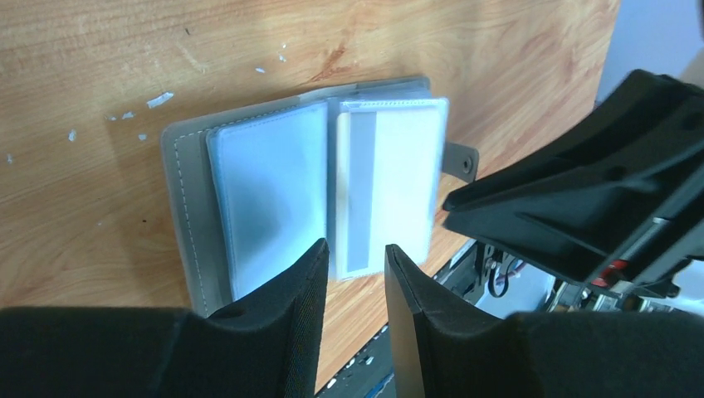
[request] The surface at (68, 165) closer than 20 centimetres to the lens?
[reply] Yes
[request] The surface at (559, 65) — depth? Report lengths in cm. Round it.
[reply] 37 centimetres
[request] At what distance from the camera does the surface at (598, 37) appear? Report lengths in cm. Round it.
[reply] 45 centimetres
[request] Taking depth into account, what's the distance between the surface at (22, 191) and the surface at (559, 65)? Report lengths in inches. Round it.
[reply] 17 inches
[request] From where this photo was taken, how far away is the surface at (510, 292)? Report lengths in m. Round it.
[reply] 0.53 metres
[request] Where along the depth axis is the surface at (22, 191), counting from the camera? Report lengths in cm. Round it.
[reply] 10 centimetres
